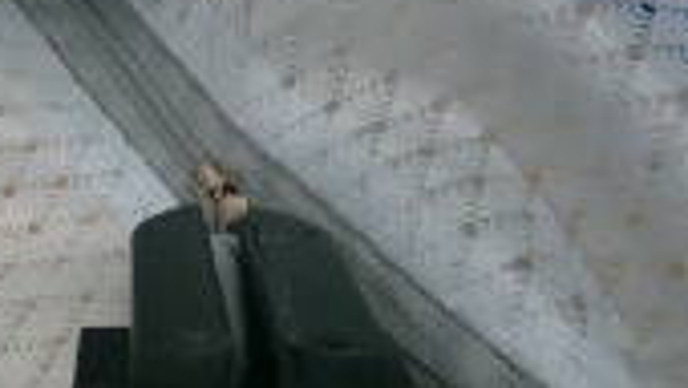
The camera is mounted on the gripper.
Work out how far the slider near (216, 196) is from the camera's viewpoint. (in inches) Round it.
Looks like 4in.
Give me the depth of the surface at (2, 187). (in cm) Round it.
It's roughly 12cm from the lens.
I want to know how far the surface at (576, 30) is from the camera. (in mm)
Depth: 121mm.
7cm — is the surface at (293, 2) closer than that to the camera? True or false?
false
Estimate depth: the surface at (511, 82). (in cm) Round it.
Close to 12cm.
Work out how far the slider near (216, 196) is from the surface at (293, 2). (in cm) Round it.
~4cm
